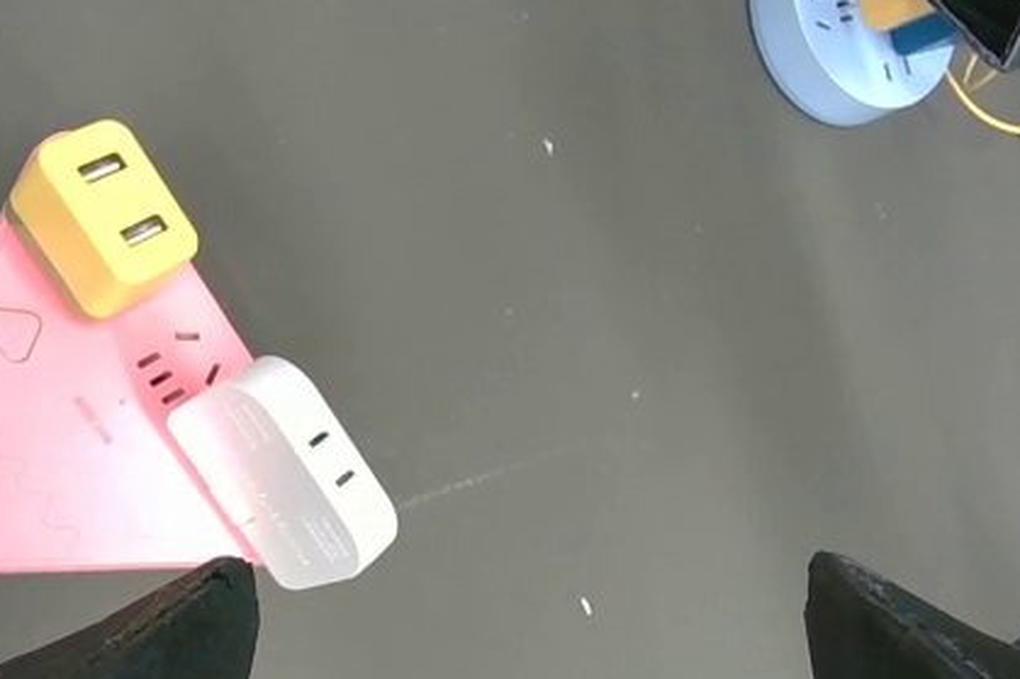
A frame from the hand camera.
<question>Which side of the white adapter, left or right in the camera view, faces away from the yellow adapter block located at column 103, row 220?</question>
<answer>right</answer>
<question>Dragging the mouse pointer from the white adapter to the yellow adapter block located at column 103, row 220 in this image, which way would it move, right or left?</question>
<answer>left</answer>
